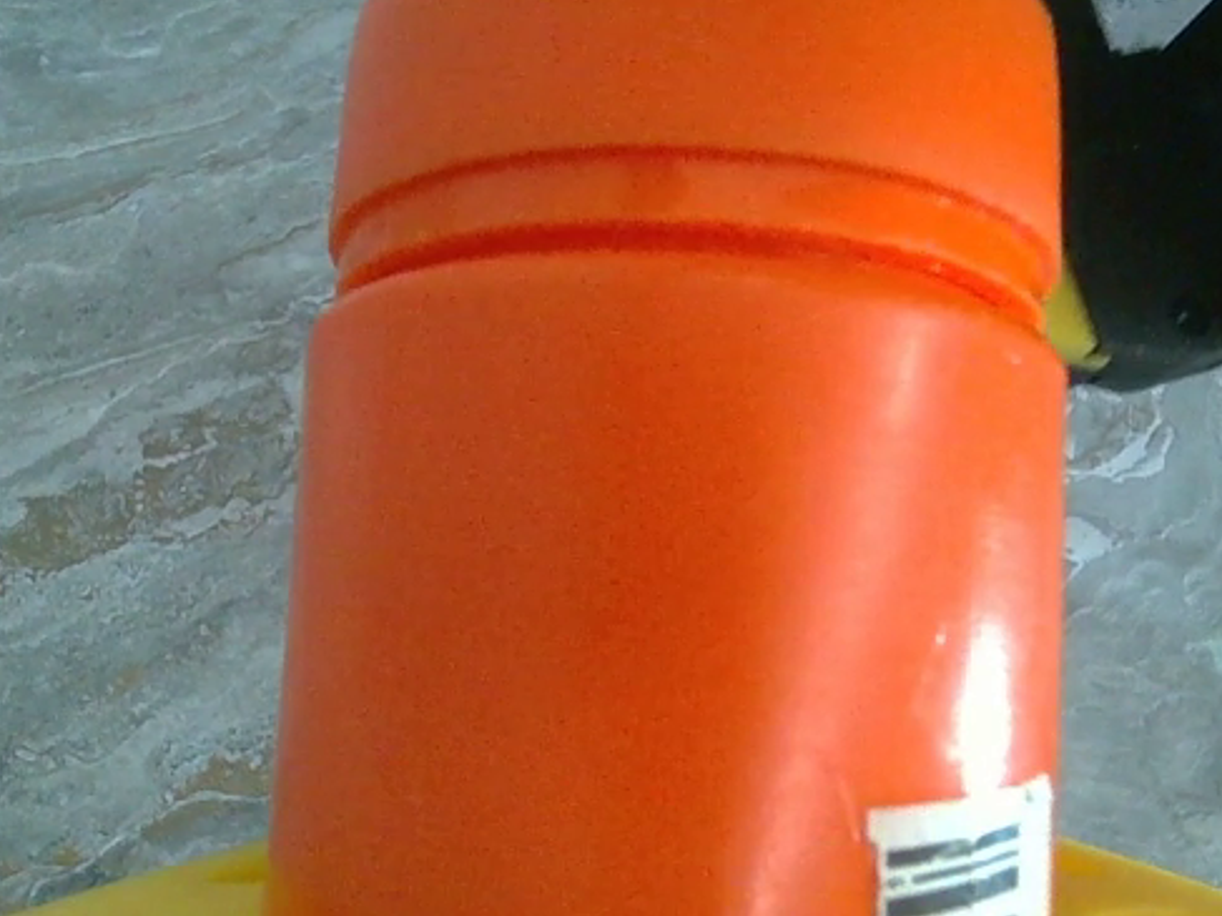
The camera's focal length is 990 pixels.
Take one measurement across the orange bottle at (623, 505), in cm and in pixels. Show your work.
True size: about 4.8 cm
Edges: (300, 493), (1062, 522)
Size in pixels = sqrt((1062 - 300)^2 + (522 - 493)^2) = 763 px
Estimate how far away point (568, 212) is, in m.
0.053
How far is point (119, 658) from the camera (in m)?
0.273
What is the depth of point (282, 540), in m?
0.306
